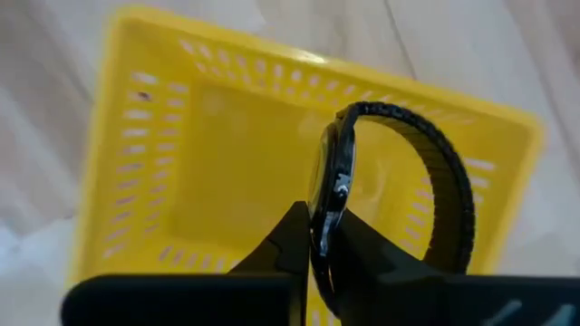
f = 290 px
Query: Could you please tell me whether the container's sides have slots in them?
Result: Yes, the container's sides have rows of slots.
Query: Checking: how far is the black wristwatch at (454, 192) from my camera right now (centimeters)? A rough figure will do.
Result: Its depth is about 9 centimeters.
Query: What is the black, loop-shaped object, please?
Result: A wristwatch.
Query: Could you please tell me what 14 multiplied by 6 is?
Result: 14 multiplied by 6 is 84.
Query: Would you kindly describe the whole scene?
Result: A black wristwatch is held by dark gripper fingers above a yellow plastic basket with slotted sides. The basket rests on a pale surface with a wood-like look, and the background is blurry.
